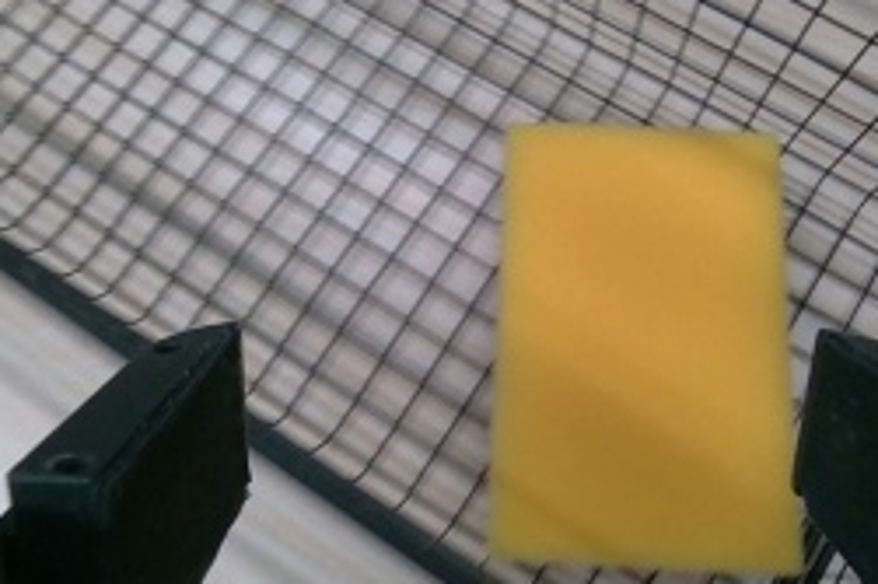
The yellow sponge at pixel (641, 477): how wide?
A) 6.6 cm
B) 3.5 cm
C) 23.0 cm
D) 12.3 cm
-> A)
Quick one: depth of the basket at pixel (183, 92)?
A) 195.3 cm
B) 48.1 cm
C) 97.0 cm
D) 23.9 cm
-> D)
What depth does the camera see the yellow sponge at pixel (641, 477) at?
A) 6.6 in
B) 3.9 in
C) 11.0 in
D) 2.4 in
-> A)
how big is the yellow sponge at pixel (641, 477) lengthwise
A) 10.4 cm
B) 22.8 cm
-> A)
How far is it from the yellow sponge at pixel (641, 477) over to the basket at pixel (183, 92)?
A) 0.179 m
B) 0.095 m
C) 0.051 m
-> A)
